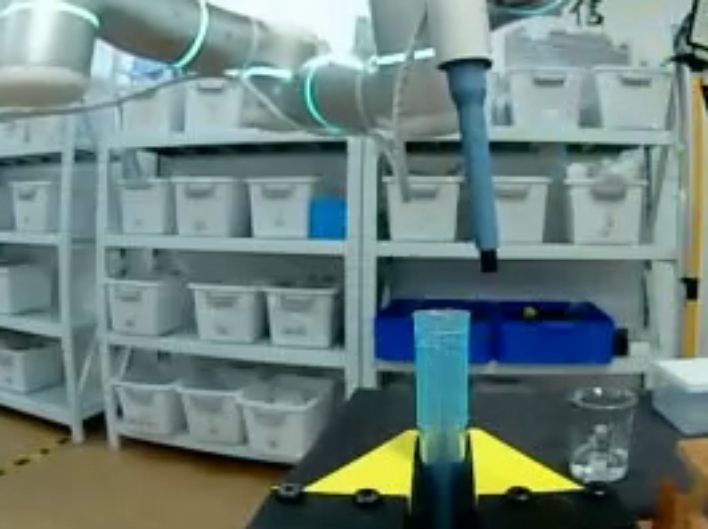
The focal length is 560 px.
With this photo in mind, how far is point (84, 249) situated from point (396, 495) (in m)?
2.914

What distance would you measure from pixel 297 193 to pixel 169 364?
1.121 metres

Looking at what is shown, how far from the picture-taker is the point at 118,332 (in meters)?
2.327

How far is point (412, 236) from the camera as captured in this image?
2050mm

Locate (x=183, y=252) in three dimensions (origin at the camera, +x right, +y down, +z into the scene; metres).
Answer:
(-0.866, -0.053, 2.759)

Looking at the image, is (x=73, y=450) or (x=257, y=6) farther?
(x=257, y=6)

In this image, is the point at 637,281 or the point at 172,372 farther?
the point at 172,372

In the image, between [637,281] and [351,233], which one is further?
[637,281]

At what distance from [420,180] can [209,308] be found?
0.986 m

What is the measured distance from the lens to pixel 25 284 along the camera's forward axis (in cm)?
265.6

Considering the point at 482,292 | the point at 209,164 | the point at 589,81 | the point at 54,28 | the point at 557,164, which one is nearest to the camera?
the point at 54,28

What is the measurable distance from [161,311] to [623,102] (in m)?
2.007

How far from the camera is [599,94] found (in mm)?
1824

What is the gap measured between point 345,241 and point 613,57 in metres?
1.494

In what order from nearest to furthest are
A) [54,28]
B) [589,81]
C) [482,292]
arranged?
[54,28] < [589,81] < [482,292]

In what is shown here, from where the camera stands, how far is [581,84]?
189.1 centimetres

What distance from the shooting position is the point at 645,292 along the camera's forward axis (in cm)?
225.2

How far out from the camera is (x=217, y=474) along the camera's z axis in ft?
7.138

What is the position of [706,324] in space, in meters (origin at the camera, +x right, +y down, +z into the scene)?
(1.567, 0.294, 2.170)

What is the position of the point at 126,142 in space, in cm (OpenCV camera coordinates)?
(-100.4, -50.7, 228.4)

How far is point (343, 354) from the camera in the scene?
2103mm

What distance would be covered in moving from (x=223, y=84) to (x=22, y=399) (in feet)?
6.261

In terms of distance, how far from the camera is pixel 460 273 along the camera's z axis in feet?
8.171
